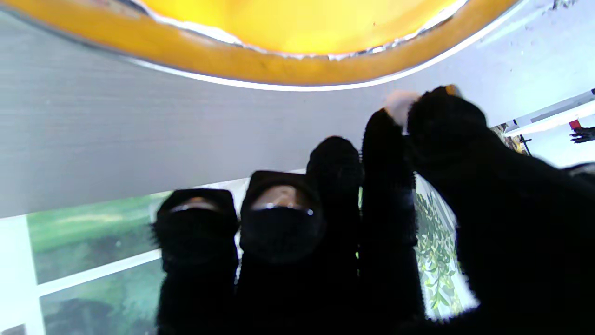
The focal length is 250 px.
With point column 400, row 36 set to zero depth, point column 531, row 51 sits at ten centimetres.
Point column 174, row 49 is at a depth of nine centimetres.
distance from point column 174, row 49 to point column 531, row 51 is roughly thirty-one centimetres
From the viewpoint of this photo, point column 366, row 29 is thirteen centimetres away.
The distance from the camera to point column 18, row 216 is twenty-seven centimetres.
The estimated depth of point column 67, row 231 from the camera is twenty-nine centimetres.
The distance of point column 204, row 170 from point column 67, row 231 is about seventeen centimetres.
